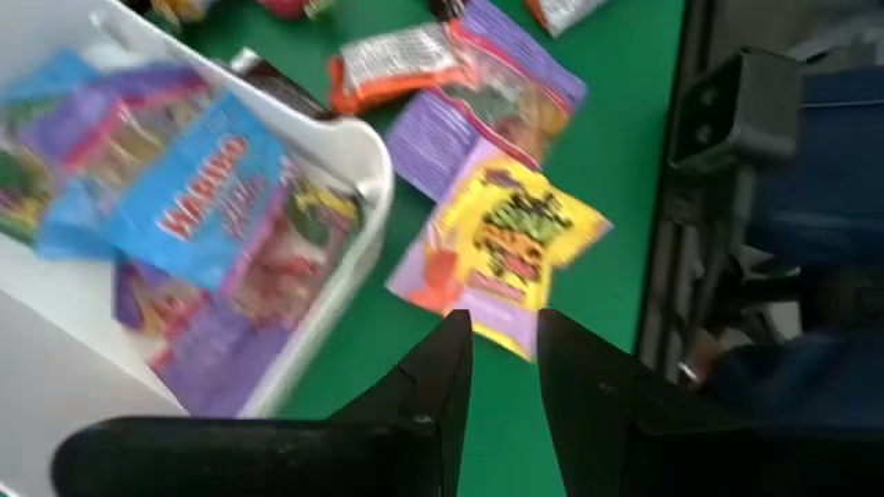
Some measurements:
If the blue candy packet at 188,225 were dragged vertically to the bottom of the photo, would the bottom-right quarter contain it? Answer: No
After a quarter turn to the right, which edge would the blue candy packet at 188,225 be closer to, the bottom or top? Answer: Top
